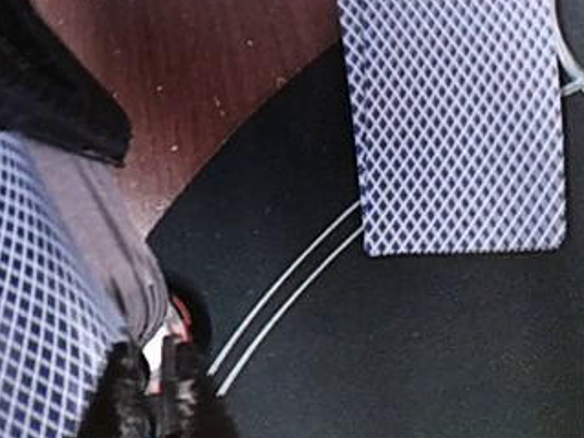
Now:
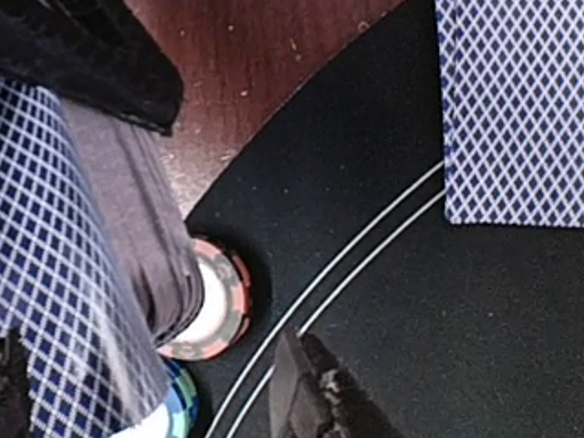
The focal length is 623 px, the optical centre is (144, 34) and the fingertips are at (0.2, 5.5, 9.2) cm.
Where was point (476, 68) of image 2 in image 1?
[386, 114]
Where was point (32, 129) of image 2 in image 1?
out of view
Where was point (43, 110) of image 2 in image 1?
[5, 155]
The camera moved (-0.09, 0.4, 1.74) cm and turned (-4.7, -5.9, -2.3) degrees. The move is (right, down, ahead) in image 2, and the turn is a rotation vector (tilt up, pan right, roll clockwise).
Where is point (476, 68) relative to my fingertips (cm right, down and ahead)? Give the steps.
Same point in image 1: (386, 114)
Lens distortion: too large to triangulate
Depth by eye: about 15.5 cm
Right of the camera: about 9.2 cm
Down from the camera: about 0.9 cm
From the fingertips = (right, down, depth) - fingertips = (9.2, 0.9, 15.5) - (0.2, 5.5, 9.2) = (9.0, -4.6, 6.3) cm
Between the fingers? no
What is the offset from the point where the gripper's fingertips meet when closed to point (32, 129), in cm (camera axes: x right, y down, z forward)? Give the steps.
Same point in image 1: out of view, so can't triangulate
Depth by eye: about 12.0 cm
Right of the camera = (x - centre x) * depth / focal length = (32 - 144) * 12.0 / 623 = -2.2 cm
Down from the camera = (y - centre y) * depth / focal length = (129 - 34) * 12.0 / 623 = 1.8 cm
From the fingertips = (right, down, depth) - fingertips = (-2.2, 1.8, 12.0) - (0.2, 5.5, 9.2) = (-2.4, -3.7, 2.8) cm
Between the fingers? no
